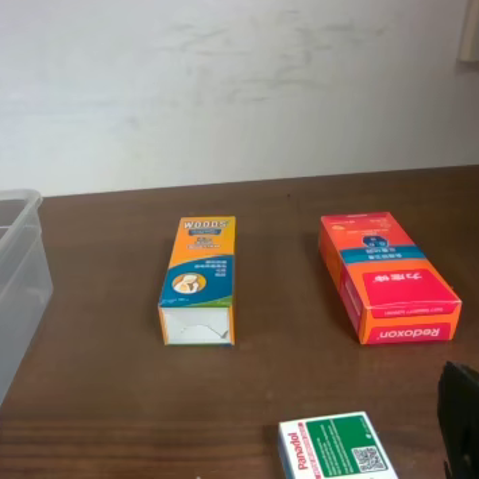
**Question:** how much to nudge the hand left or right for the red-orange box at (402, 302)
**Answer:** 14.9 centimeters right to line up with the red-orange box at (402, 302).

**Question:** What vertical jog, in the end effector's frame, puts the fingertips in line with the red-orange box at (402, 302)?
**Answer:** In the gripper frame, the vertical correction needed to align with the red-orange box at (402, 302) is 10.3 centimeters down.

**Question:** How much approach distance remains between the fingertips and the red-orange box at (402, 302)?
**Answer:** 19.3 centimeters from the fingertips.

